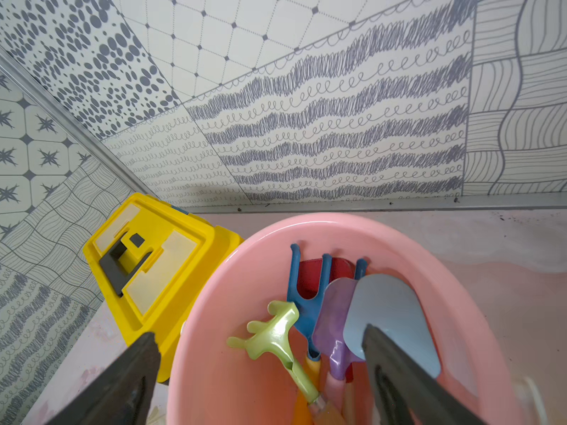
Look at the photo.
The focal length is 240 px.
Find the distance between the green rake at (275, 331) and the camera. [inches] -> Somewhere near 9.4 inches.
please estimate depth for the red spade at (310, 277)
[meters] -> Depth: 0.255 meters.
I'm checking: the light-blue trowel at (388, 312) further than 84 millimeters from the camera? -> Yes.
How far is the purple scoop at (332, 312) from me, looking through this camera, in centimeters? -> 21.8 centimeters.
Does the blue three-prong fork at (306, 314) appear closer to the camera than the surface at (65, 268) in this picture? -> Yes.
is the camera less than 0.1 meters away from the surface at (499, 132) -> No.
